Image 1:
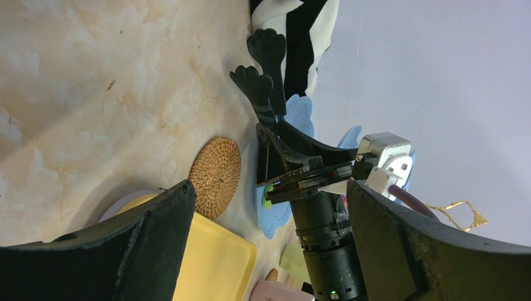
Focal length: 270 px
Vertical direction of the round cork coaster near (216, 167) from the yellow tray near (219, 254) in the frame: up
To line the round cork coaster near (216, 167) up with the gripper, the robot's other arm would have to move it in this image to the right.
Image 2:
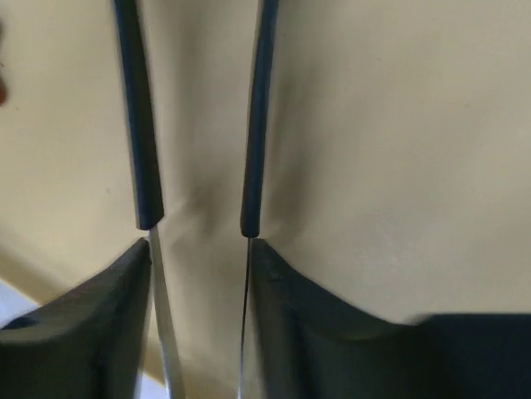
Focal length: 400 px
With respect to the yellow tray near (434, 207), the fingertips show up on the left side of the frame.
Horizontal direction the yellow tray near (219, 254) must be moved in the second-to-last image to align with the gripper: right.
